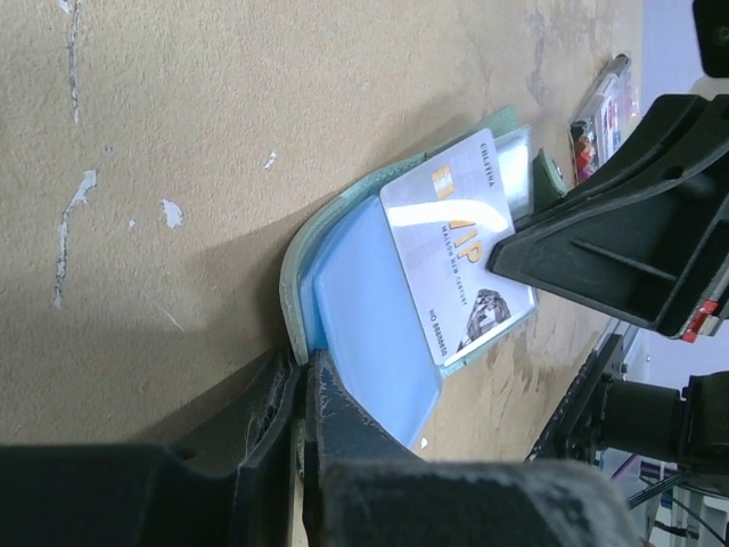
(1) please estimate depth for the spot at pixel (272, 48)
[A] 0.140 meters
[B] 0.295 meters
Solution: [A]
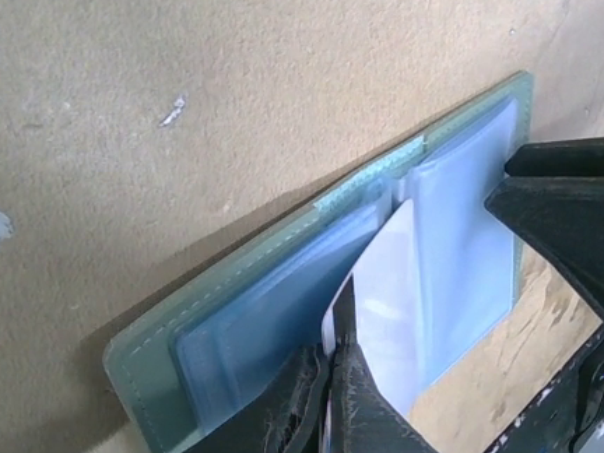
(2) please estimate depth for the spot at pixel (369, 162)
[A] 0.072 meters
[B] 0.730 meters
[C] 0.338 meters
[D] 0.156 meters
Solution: [D]
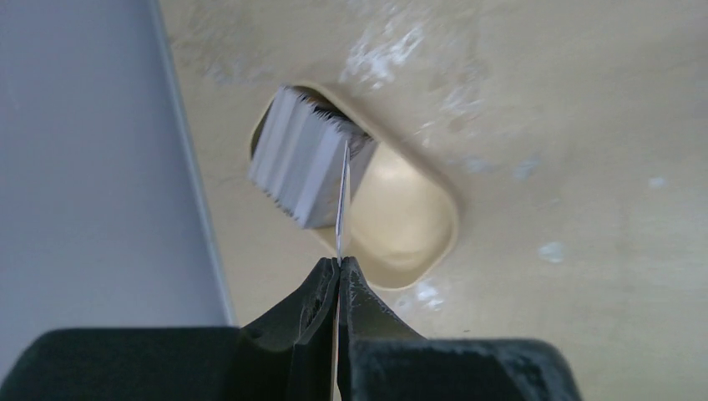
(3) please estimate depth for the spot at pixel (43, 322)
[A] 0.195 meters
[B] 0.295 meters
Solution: [B]
